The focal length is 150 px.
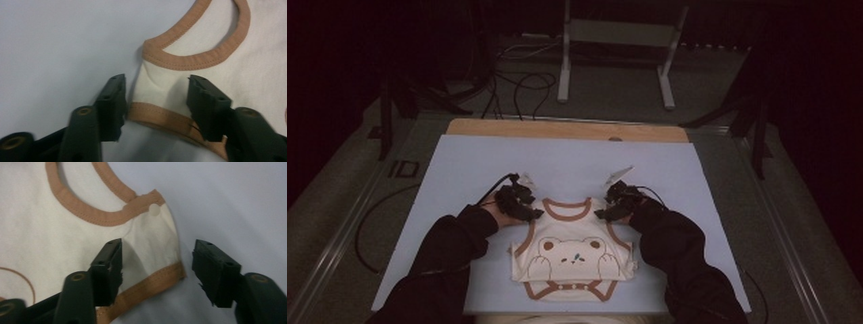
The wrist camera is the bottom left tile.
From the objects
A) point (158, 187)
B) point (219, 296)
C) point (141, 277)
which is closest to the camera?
point (219, 296)

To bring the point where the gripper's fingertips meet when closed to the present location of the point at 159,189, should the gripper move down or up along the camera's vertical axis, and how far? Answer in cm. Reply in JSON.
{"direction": "up", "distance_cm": 5.1}

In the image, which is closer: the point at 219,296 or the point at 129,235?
the point at 219,296

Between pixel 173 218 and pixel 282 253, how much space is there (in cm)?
8.3

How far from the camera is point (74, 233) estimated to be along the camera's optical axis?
111 millimetres

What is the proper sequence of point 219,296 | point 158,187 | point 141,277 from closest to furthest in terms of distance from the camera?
point 219,296
point 141,277
point 158,187

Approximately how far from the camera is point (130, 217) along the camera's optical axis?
0.357 feet

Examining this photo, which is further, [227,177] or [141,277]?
[227,177]

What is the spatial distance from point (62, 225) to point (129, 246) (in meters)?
0.056

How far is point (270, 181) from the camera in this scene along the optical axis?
0.404 feet

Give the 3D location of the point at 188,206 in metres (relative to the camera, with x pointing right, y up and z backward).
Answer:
(0.037, 0.029, -0.117)

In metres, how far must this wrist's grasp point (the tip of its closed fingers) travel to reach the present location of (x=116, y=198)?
0.053

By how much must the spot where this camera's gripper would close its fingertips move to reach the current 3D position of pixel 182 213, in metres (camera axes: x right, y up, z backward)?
(0.022, 0.029, -0.003)

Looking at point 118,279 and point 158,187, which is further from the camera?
point 158,187

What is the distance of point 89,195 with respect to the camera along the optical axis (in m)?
0.120

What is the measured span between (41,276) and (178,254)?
9.8 cm

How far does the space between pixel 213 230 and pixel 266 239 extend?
0.131ft

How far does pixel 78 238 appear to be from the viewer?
0.110 meters

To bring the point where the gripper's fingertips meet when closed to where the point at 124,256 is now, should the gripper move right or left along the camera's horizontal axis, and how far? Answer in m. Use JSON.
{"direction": "left", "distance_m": 0.021}

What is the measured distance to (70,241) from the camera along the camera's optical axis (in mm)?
109

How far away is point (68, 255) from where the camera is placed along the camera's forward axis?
106mm

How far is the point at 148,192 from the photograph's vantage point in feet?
0.395

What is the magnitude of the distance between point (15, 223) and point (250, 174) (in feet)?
0.644

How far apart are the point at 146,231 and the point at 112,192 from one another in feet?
0.151

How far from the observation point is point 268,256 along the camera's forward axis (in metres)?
0.106

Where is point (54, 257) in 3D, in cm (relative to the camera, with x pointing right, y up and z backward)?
(-6.4, -1.1, -10.5)

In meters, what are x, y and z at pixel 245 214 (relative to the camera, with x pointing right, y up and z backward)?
(0.081, 0.022, -0.115)
